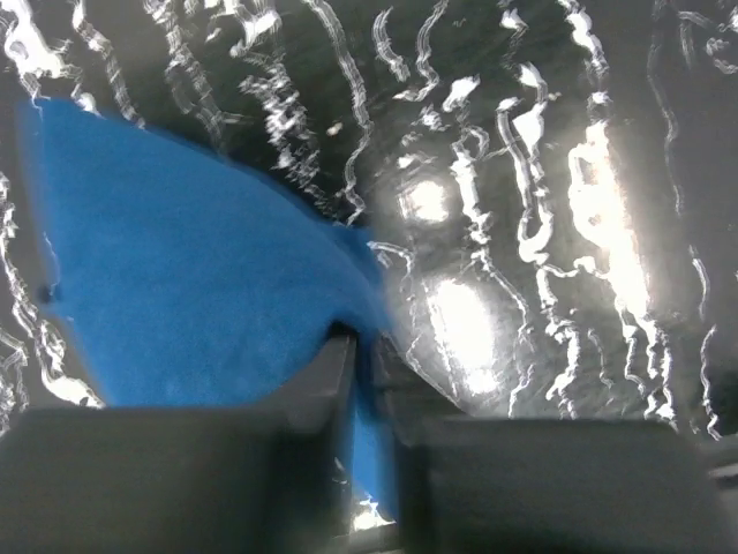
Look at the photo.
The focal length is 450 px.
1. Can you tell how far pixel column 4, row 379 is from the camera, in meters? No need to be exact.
Around 0.32 m.
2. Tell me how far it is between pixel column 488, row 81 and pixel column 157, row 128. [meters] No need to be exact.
0.21 m
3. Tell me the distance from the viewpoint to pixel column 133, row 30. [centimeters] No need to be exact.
Its depth is about 27 cm.
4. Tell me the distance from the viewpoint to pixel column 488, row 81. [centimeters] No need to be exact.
Around 27 cm.
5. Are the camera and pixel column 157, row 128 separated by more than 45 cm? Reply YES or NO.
NO
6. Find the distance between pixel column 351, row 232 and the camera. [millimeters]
Estimated at 296 mm.
